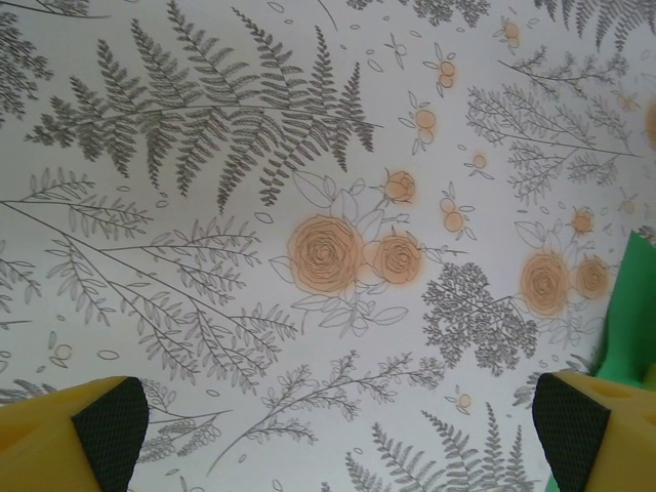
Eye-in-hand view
Give the depth of the green paper at column 627, row 328 relative to the camera. A rough figure will do. Tell me briefly. Approximately 11 in.
Camera-to-surface at column 431, row 90 range? A rough figure will do. Tell me briefly. The surface at column 431, row 90 sits about 9 in away.
So how far away from us is the surface at column 118, row 407 in this picture? A rough figure will do. Tell me briefly. Estimated at 3 in.
How distant is the surface at column 200, row 427 from the green paper at column 627, row 328? A rough figure will do. Tell me briefly. Straight line: 11 in.
When you look at this picture and think about how far things are from the camera, which would you say is nearer, the surface at column 489, row 32 or the surface at column 64, row 208? Tell me briefly. That's the surface at column 64, row 208.
